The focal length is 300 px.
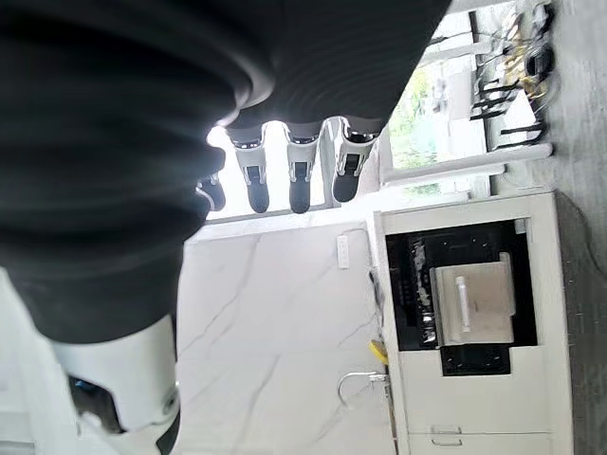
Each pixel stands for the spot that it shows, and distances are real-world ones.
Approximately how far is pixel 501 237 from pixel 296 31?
1.50 m

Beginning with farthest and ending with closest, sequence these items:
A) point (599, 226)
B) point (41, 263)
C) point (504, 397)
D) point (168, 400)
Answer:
point (504, 397)
point (599, 226)
point (168, 400)
point (41, 263)

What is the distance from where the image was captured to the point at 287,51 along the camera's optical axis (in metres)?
0.06

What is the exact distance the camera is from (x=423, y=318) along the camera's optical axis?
1.33 metres

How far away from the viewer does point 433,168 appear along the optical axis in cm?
126.2

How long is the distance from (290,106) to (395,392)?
1570 mm

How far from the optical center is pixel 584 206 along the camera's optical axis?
1.10 meters

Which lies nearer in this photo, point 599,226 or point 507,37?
point 599,226

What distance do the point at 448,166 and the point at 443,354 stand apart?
0.76 metres

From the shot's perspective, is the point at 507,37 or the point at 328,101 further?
the point at 507,37

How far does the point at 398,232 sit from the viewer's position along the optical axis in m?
1.35

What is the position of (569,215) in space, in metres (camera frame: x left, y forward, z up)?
(-1.120, 1.182, 0.106)

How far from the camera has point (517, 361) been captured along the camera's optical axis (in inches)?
50.52

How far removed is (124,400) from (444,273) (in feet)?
3.74

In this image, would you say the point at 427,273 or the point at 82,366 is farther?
the point at 427,273

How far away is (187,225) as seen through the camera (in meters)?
0.06

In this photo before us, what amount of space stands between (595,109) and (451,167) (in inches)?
18.21

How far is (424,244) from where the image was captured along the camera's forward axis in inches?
51.57

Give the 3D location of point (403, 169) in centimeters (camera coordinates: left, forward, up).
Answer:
(-50.0, 129.3, 31.6)

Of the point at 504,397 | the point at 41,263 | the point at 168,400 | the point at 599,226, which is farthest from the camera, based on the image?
the point at 504,397

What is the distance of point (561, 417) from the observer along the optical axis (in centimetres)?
125.7

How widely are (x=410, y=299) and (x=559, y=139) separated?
87.6 cm

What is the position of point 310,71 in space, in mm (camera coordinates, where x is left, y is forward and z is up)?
(-5, 72, 41)
